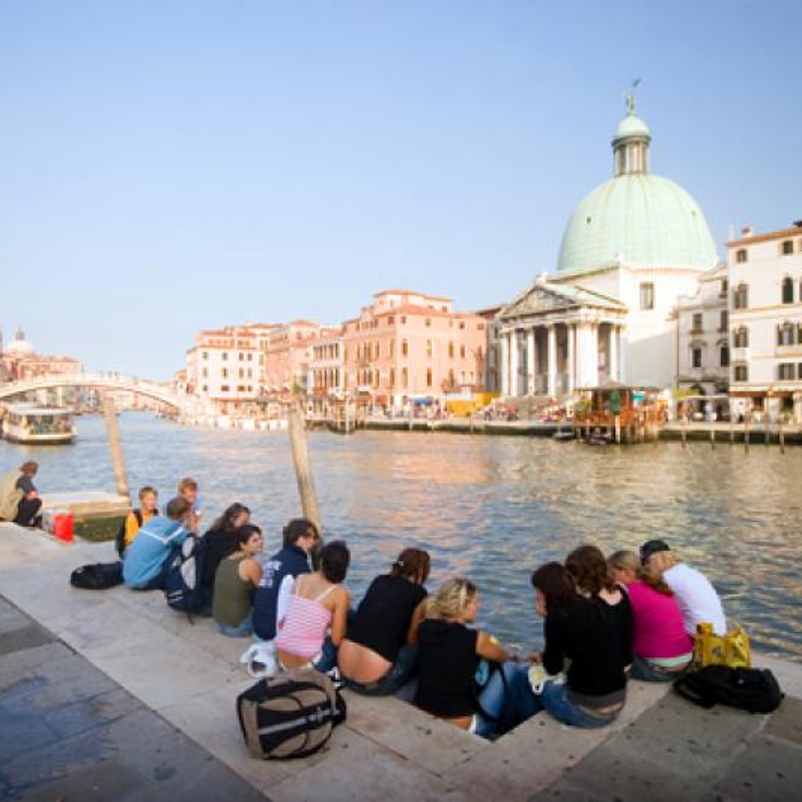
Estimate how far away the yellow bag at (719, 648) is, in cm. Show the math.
Endpoints: (692, 650), (752, 650)
Real span ≈ 37.3 cm
Span in the image = 752 - 692 = 60 px
Focal length ≈ 700 px
Depth = focal length × real span / span in the image = 700 × 37.3 / 60 = 435.2 cm
